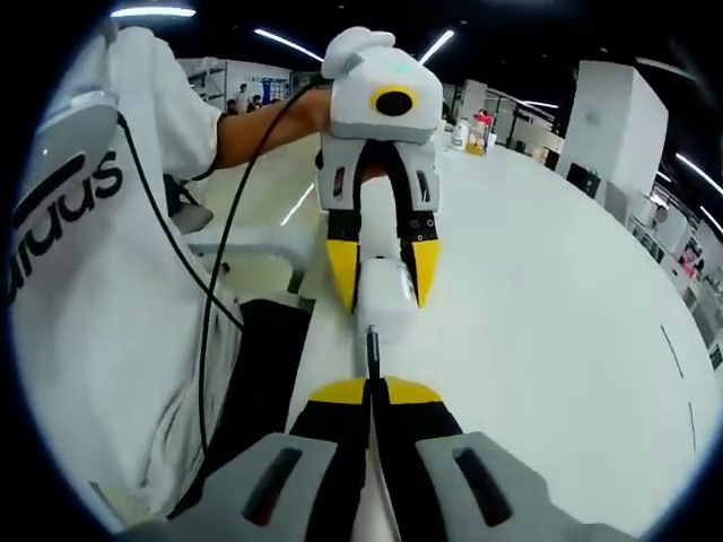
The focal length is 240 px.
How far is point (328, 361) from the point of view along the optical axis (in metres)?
0.144

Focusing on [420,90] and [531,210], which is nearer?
[420,90]

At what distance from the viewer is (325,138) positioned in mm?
159

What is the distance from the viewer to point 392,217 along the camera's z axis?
29.6cm

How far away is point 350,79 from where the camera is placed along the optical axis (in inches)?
4.37

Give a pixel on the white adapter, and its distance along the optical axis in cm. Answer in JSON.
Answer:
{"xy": [384, 296], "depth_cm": 14.9}

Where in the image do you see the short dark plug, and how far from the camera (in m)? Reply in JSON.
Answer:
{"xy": [369, 350], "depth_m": 0.138}

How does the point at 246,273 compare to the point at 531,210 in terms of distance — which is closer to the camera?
the point at 531,210

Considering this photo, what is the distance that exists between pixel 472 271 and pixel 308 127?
0.231 meters

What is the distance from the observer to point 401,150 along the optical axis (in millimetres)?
166

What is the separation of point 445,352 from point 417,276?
58 millimetres

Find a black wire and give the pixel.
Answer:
(210, 295)

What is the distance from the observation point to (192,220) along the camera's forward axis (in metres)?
0.816

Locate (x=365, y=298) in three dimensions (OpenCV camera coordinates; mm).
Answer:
(-6, 14, 148)

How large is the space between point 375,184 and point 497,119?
6.494m

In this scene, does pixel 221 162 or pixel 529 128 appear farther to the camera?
pixel 529 128

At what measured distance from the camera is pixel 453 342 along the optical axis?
16.5cm

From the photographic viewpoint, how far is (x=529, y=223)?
361mm

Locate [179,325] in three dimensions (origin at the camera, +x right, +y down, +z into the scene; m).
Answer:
(-0.199, 0.051, 0.177)

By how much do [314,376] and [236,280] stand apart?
4.280 ft
